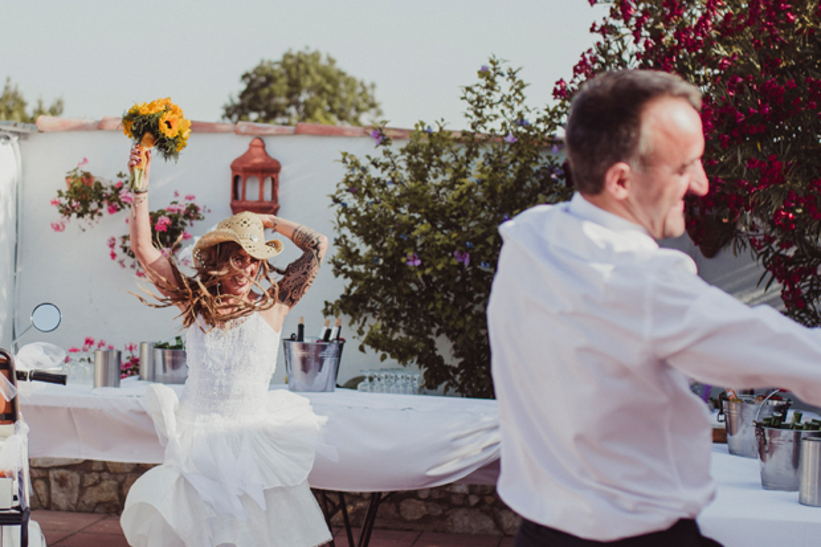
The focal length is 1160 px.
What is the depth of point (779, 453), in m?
3.623
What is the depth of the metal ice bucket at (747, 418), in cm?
437.1
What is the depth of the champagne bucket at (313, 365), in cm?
582.0
